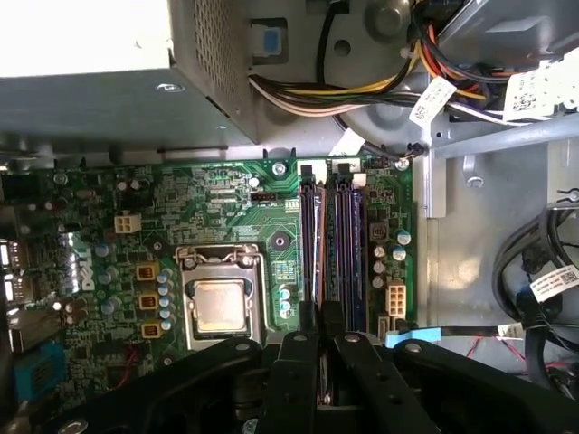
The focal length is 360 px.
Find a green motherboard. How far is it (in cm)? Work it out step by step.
Pixel: (149, 257)
Opposite edges: (20, 292), (412, 265)
Apparent span = sqrt((412 - 20)^2 + (292 - 265)^2) = 393 px
True span ≈ 24.2 cm
Distance from the camera = focal length * true span / apparent span = 360 * 24.2 / 393 = 22.2 cm
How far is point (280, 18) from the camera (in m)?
0.21
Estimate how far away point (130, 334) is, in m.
0.23
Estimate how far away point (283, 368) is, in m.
0.10
